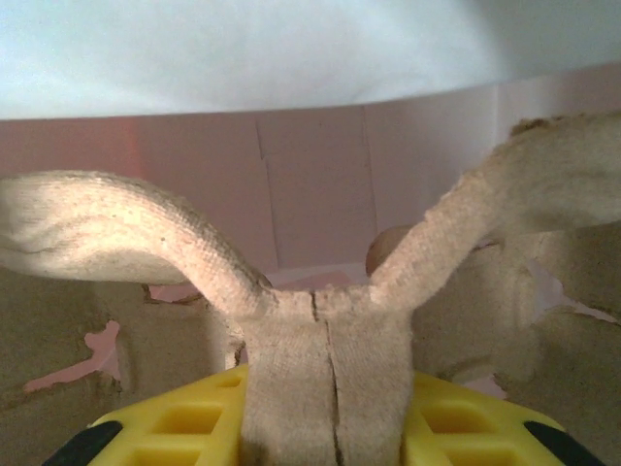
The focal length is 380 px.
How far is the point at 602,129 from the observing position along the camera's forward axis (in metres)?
0.064

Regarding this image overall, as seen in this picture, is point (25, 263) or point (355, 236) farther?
point (355, 236)

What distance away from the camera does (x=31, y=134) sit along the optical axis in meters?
0.220

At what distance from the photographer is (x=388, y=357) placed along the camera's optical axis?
63mm

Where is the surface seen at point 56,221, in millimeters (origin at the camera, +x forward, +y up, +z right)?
(73, 3, -49)

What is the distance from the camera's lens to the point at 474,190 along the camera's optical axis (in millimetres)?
62

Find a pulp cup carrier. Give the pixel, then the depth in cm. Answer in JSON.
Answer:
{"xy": [116, 218], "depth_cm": 6.8}

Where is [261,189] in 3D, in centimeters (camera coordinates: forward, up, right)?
(23.0, 2.8, -3.0)

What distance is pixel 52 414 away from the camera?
0.110m

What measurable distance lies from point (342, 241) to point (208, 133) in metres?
0.101

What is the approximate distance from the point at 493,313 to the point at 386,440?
69 mm

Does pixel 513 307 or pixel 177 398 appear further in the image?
pixel 513 307

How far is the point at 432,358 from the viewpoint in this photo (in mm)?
110

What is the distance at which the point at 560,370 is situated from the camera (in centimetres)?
11.6

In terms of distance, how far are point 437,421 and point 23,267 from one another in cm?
9.2

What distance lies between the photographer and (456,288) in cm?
10.7

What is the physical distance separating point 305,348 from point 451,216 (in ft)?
0.107

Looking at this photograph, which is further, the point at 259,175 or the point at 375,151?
the point at 259,175
